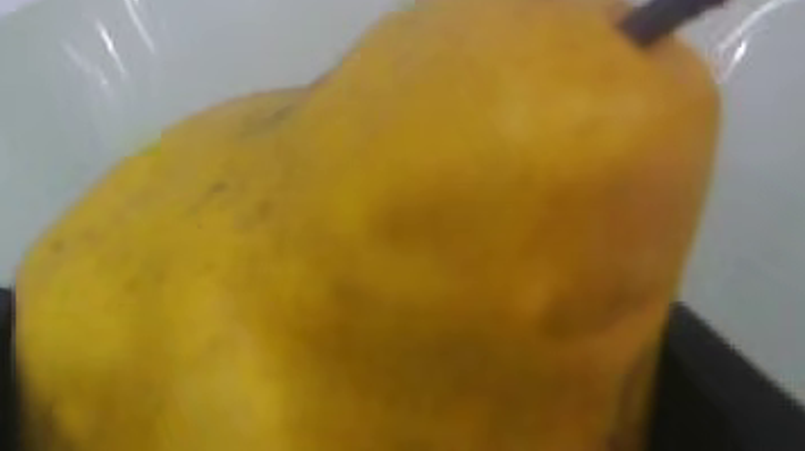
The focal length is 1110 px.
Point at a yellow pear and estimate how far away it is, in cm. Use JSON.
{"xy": [339, 336], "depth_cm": 8.9}
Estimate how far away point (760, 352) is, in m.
0.195
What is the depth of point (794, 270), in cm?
19.3
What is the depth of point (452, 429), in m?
0.090
